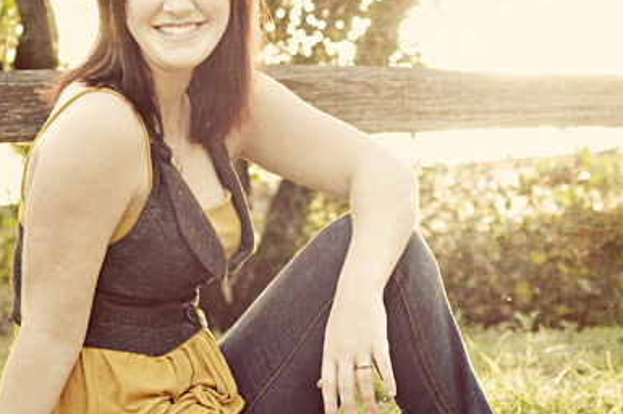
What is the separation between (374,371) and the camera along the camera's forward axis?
1953 mm

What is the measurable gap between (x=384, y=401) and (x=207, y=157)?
63.6 inches

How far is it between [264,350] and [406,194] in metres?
0.40

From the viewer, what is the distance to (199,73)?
2.11 meters

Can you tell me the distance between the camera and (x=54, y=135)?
181cm

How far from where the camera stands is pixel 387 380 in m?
1.92

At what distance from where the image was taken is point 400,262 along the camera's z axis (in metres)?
2.06

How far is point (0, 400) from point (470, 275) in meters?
4.73

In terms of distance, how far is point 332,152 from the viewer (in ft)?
7.24

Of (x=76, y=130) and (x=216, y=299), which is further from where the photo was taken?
(x=216, y=299)

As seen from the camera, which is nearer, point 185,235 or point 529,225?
point 185,235

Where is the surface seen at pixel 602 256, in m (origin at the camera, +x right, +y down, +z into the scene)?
(1.63, 0.28, 6.05)

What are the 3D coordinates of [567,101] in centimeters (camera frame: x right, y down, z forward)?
(63, -26, 264)

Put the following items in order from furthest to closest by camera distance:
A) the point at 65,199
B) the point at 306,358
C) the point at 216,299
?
the point at 216,299, the point at 306,358, the point at 65,199

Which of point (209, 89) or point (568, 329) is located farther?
point (568, 329)

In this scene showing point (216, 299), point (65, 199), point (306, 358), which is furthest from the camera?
point (216, 299)

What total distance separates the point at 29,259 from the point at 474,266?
472 centimetres

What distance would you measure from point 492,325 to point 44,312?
482 centimetres

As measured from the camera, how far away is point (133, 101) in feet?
6.36

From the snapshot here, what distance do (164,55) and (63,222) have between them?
0.36 m

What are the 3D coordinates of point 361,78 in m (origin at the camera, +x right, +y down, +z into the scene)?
(0.12, -0.30, 2.55)

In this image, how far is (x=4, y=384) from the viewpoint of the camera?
1.78 meters

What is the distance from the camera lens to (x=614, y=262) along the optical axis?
6.05 metres
